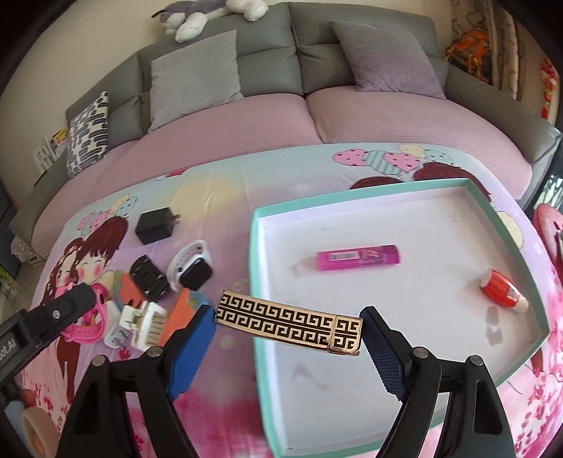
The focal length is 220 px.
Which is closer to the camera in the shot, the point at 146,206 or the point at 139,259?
the point at 139,259

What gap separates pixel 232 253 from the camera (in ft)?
0.78

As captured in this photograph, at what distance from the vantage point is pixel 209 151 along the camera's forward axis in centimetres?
42.4

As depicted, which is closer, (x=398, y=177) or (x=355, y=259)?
(x=355, y=259)

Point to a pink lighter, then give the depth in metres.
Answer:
(359, 258), 0.191 metres

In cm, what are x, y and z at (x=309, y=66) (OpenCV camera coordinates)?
(9.9, -75.9, 65.7)

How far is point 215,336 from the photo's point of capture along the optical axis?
0.605ft

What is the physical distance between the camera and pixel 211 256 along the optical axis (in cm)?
24.0

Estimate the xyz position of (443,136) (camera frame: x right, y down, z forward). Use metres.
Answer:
(0.382, -0.272, 0.366)

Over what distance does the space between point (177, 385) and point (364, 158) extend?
0.35 m

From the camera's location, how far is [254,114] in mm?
522

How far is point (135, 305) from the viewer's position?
0.19 meters

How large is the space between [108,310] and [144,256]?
0.279 feet

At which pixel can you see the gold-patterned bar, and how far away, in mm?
[289, 323], 105 mm

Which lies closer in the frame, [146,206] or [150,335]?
[150,335]

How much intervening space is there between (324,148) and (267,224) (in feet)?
0.65

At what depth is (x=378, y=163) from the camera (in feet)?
0.95

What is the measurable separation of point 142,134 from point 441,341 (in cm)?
128.8

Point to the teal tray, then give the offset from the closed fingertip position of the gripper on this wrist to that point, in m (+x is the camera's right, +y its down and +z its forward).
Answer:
(254, 268), offset (-0.028, -0.020, 0.058)

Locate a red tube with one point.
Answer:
(501, 285)

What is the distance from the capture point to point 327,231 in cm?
22.8
